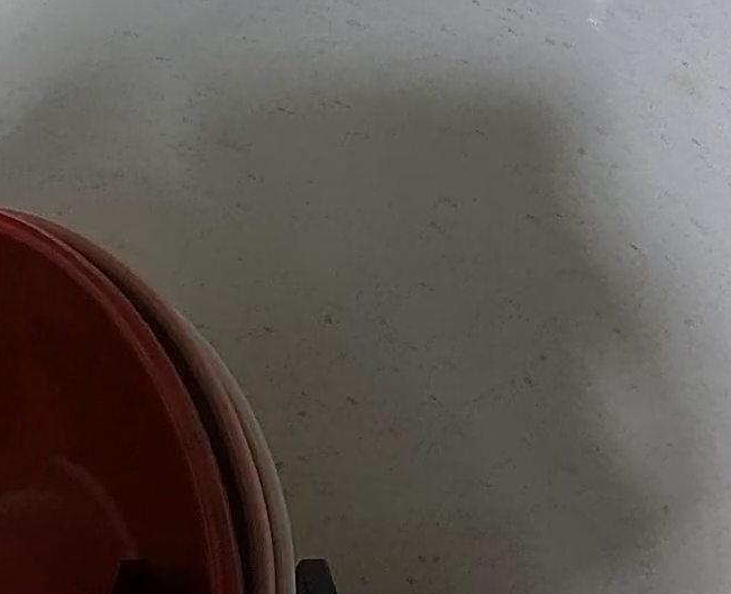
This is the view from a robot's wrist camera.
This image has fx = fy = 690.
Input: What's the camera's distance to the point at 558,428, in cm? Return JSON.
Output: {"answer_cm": 14}
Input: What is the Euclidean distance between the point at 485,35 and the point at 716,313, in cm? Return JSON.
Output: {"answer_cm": 9}
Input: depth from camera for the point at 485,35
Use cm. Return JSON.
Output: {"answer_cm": 17}
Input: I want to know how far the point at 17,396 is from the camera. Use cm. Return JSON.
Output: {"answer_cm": 11}
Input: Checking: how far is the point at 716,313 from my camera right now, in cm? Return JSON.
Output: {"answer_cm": 14}
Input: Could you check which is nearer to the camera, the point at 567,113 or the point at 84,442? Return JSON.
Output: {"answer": "point at 84,442"}
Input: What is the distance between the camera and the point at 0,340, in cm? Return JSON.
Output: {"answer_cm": 10}
